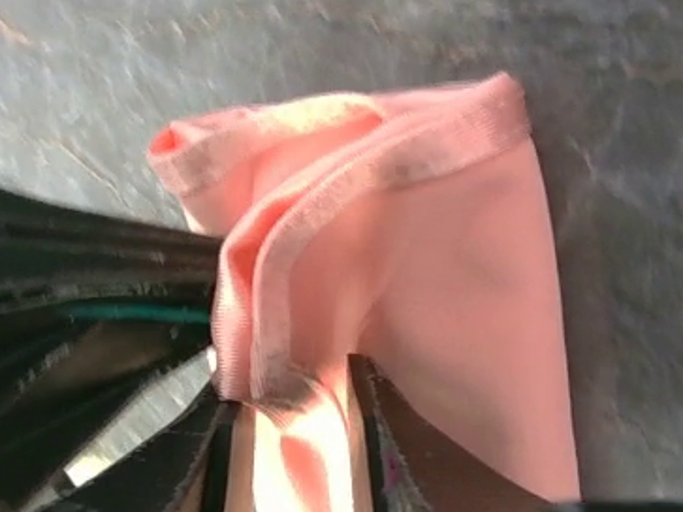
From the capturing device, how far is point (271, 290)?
0.393 ft

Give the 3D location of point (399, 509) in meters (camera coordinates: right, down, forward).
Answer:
(0.006, 0.028, 0.080)

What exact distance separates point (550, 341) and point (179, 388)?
0.441 ft

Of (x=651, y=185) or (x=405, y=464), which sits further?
(x=651, y=185)

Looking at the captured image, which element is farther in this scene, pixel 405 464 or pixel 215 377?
pixel 215 377

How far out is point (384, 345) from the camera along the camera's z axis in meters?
0.13

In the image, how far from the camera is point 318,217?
0.12 metres

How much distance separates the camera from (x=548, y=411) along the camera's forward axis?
0.13m

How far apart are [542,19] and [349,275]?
2.02 inches

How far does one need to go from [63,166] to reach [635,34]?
19.5cm

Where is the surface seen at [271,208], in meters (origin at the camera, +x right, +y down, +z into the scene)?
(-0.012, -0.008, 0.122)

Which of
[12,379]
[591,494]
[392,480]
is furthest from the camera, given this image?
[591,494]

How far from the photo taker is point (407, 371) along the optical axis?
0.13 m

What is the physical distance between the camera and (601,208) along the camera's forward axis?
118 millimetres

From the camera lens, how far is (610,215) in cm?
11.7

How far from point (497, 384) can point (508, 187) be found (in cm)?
3.4

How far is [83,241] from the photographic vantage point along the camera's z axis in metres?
0.11

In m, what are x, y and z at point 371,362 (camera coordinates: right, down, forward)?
(0.005, 0.019, 0.133)

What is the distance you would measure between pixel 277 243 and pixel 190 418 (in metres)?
0.03

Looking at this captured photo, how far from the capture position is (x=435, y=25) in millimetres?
131

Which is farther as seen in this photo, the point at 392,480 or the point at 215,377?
the point at 215,377

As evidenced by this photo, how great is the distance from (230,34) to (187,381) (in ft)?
0.35

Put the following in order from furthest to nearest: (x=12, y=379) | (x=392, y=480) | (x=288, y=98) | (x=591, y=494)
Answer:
(x=288, y=98) > (x=591, y=494) > (x=12, y=379) > (x=392, y=480)
